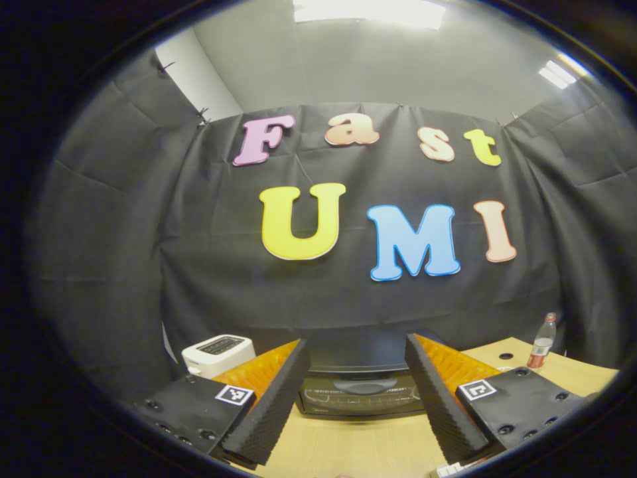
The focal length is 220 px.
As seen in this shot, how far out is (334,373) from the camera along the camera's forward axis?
1.055 feet

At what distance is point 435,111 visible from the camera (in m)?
0.973

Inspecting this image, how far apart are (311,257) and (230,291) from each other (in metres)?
0.358

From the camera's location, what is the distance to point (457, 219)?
29.75 inches

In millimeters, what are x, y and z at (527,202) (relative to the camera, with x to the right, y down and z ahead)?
(1090, -239, 694)

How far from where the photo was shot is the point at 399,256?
0.748 meters

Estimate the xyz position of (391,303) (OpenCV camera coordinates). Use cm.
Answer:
(25.8, 26.3, 69.8)

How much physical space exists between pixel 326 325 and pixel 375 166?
2.548 feet

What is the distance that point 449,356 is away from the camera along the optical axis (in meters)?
0.092

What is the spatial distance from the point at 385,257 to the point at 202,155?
113.1 cm

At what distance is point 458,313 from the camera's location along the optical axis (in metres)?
0.635

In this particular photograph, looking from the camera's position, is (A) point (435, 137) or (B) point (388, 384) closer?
(B) point (388, 384)

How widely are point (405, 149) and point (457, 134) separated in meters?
0.417

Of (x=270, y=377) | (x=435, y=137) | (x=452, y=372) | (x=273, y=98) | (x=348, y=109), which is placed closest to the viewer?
(x=452, y=372)

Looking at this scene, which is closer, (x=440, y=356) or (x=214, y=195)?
(x=440, y=356)

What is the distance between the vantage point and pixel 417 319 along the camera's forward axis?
26.08 inches

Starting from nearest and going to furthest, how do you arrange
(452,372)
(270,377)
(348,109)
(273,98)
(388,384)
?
(452,372)
(270,377)
(388,384)
(348,109)
(273,98)

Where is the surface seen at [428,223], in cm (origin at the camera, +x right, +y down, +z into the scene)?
(43.4, -7.3, 76.3)

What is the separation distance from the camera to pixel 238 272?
2.553 ft

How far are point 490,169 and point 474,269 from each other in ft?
2.144

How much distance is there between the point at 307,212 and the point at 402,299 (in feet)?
1.725

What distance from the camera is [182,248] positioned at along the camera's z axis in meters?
0.799
